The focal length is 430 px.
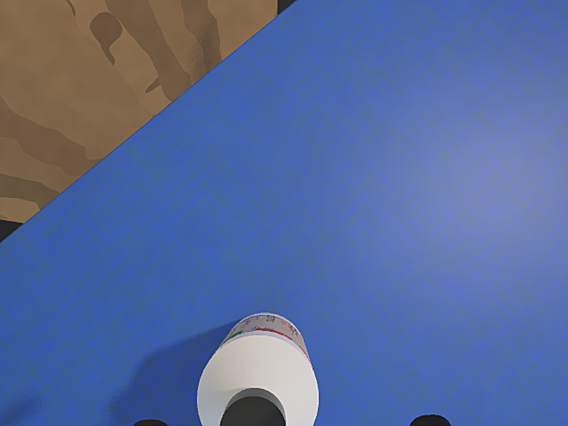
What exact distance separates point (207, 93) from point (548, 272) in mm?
325

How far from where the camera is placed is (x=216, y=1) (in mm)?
830

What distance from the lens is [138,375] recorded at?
0.341 meters

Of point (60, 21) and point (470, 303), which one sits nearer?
point (470, 303)

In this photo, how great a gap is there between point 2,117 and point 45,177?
248mm

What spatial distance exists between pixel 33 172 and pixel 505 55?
0.849 metres

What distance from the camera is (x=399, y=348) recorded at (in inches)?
13.63

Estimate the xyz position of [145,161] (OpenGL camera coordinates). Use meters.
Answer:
(-0.118, 0.044, -0.362)

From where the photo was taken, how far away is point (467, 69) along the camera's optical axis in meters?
0.375

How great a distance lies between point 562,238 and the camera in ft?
1.175

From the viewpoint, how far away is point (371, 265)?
354 millimetres

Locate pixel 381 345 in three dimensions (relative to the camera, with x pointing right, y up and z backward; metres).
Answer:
(0.079, -0.108, -0.346)

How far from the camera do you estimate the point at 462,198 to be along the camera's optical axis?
0.361 metres

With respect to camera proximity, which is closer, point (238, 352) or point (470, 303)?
point (238, 352)

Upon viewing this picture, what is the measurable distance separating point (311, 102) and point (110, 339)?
0.259 metres

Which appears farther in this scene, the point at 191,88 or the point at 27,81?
the point at 27,81

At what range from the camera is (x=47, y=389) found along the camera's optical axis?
339 mm
